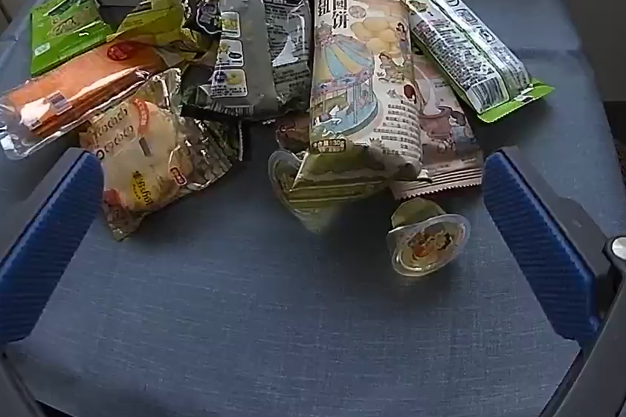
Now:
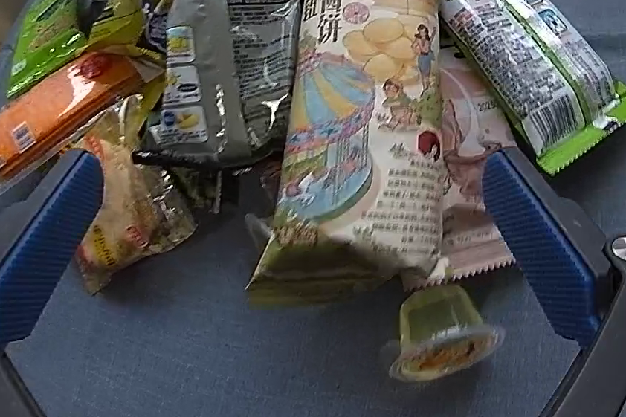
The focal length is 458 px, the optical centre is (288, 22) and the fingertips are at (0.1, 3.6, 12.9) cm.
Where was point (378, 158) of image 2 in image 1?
[380, 97]
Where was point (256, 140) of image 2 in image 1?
[281, 97]
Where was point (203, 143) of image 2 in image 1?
[244, 97]
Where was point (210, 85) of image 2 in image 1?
[250, 56]
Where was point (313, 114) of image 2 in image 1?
[334, 71]
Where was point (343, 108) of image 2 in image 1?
[355, 67]
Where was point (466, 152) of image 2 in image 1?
[428, 112]
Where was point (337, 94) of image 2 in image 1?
[349, 59]
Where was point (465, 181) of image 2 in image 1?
[428, 129]
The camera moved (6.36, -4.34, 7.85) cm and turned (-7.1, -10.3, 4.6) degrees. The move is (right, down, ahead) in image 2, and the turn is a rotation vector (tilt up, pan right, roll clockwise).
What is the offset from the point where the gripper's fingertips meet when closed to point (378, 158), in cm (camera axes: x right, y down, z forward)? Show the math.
Match in image 1: (380, 97)
Lens distortion: small
Corrected for the turn = (380, 97) rotated by (7.1, 10.3, -4.6) degrees = (472, 31)
Shift in y = 31 − 158 = -127 px
Pixels from centre = 31 − 22 = 9 px
Depth = (focal length × move down − pixels from centre × move ahead) / shift = (458 × (-4.34) − 9 × 7.85) / (-127) = (-1987.72 − 70.65) / (-127) = -2058.37 / (-127) = 16.2 cm
Right of the camera ≈ 3.4 cm
Down from the camera ≈ 5.1 cm
From the fingertips = (right, down, depth) − fingertips = (3.4, 5.1, 16.2) − (0.1, 3.6, 12.9) = (3.3, 1.5, 3.3) cm
Would closing now pinch that exact spot? no
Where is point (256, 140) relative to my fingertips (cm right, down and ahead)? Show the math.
Match in image 1: (281, 97)
Lens distortion: small
Corrected for the turn = (281, 97) rotated by (7.1, 10.3, -4.6) degrees = (367, 37)
Shift in x = 367 − 256 = 111 px
Pixels from centre = 367 − 288 = 79 px
Depth = (focal length × move right − pixels from centre × move ahead) / shift = (458 × 6.36 − 79 × 7.85) / 111 = (2912.88 − 620.15) / 111 = 2292.73 / 111 = 20.7 cm
Right of the camera = (x − centre x) × depth / focal length = (256 − 288) × 20.7 / 458 = -1.4 cm
Down from the camera = (y − centre y) × depth / focal length = (140 − 22) × 20.7 / 458 = 5.3 cm
From the fingertips = (right, down, depth) − fingertips = (-1.4, 5.3, 20.7) − (0.1, 3.6, 12.9) = (-1.5, 1.7, 7.8) cm
Would closing now pinch that exact spot? no
